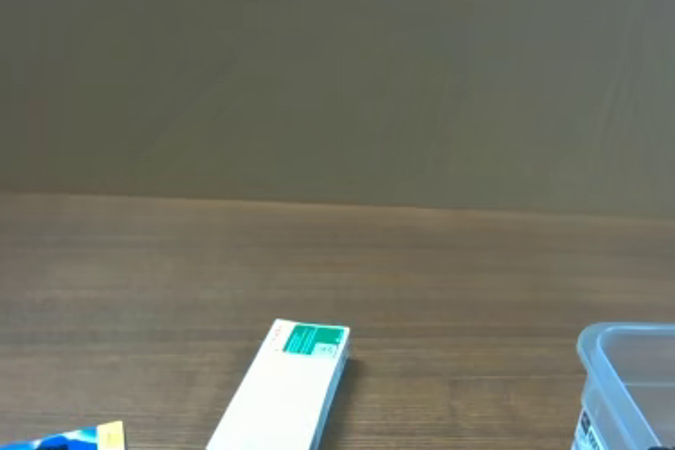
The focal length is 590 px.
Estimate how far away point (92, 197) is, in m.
0.608
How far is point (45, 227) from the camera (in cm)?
54.2
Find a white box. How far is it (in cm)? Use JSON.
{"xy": [269, 432], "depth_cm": 30.1}
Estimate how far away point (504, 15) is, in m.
0.531
